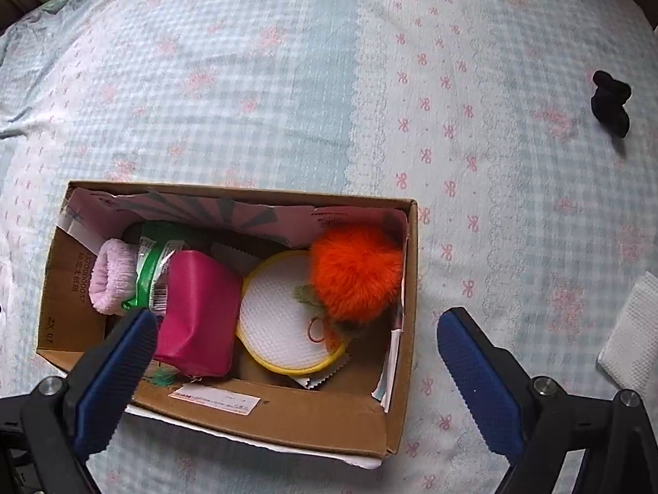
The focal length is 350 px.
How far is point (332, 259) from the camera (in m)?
0.24
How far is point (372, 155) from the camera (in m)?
0.34
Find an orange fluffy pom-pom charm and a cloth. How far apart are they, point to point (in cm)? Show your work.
Orange fluffy pom-pom charm: at (355, 270), depth ≈ 23.3 cm
Cloth: at (428, 69), depth ≈ 35.0 cm
Gap in the image plane ≈ 22.8 cm
Depth gap = 35.0 − 23.3 = 11.7 cm
Total distance = √(gap in the image plane² + depth gap²) = √(22.8² + 11.7²) = 25.6 cm
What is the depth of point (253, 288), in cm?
30.7
